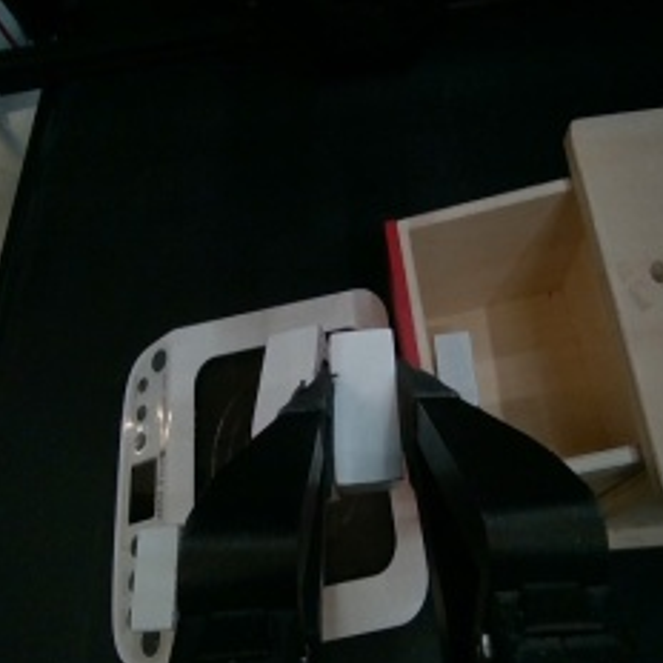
Prompt: What's the 3D distance the wooden stove at 590,315 to the spot at pixel 135,238? A rough figure will do.
Response: Approx. 13 in

Prompt: closest to cam between the spot at pixel 135,238 and the wooden stove at 590,315?
Response: The wooden stove at 590,315

Prompt: distance camera the spot at pixel 201,367
A rough figure will do.
Response: Approx. 12 in

Prompt: delta depth the spot at pixel 184,407 vs the spot at pixel 624,284? A rough figure will do.
Response: Approx. 4 in

Prompt: Can you tell how far the spot at pixel 181,32 is from the camera? A rough figure will do.
Response: Approx. 17 in

Prompt: Does the spot at pixel 72,655 fall at a range of less than 4 in from the camera? Write 1 for yes and 0 for no.
Response: 0

Prompt: Estimate how far from the lens the spot at pixel 192,115 is. A rough figure will do.
Response: Approx. 16 in

